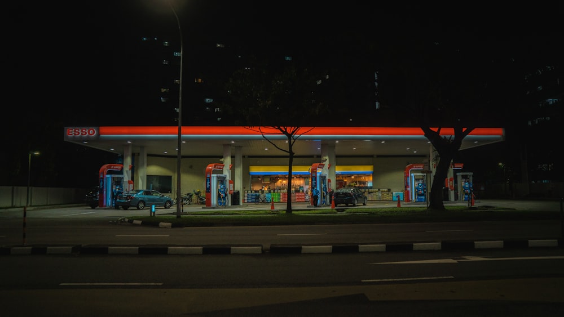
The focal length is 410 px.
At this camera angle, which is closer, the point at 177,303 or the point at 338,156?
the point at 177,303

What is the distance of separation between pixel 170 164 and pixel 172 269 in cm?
3739

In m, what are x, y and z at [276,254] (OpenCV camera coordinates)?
(-0.14, 2.20, 9.33)

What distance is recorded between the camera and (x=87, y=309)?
5258 mm

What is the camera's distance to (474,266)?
7.64 m

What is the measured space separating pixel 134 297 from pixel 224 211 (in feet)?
59.1

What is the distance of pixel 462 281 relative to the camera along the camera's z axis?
6465mm

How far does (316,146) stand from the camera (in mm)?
35219

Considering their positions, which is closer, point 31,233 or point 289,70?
point 31,233

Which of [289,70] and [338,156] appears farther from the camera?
[338,156]

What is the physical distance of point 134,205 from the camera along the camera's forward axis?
2955 centimetres

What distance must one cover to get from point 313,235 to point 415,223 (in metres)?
6.39

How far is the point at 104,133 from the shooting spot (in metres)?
29.9

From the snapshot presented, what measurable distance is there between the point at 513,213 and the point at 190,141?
22426 mm

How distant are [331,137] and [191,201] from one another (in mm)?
16274

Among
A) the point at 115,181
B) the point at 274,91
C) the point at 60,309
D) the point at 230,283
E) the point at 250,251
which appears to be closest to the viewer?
the point at 60,309

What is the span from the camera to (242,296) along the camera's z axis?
5.79m

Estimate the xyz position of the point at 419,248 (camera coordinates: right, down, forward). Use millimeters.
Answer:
(3248, 2134, 9594)

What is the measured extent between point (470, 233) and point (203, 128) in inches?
838

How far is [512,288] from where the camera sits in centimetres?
599

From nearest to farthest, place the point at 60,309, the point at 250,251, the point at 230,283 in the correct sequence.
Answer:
the point at 60,309, the point at 230,283, the point at 250,251

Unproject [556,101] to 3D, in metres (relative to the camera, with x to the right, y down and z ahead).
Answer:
(37.44, -7.77, 55.34)

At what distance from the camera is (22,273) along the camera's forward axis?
24.1ft
